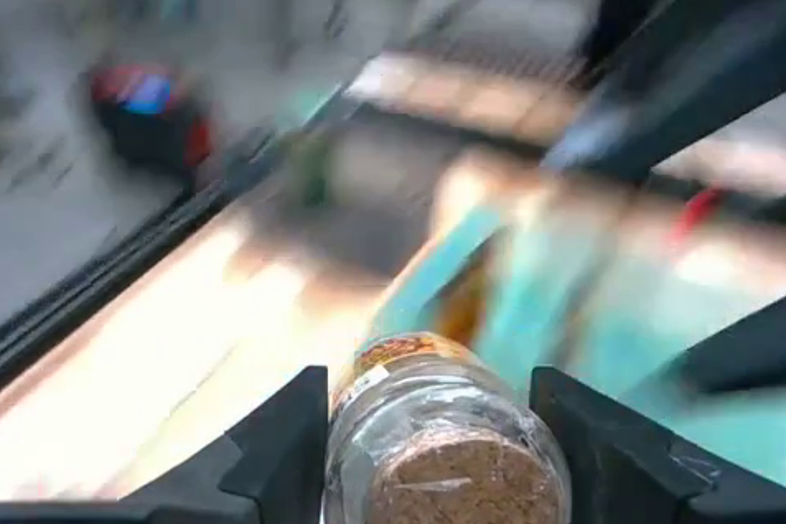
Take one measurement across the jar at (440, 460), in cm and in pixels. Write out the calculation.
Real size ≈ 3.6 cm
Edge pixels: (327, 460), (564, 460)
Apparent size = 564 − 327 = 237 px
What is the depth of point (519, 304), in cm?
46.6
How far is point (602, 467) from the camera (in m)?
0.075
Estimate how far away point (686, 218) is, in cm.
54.4
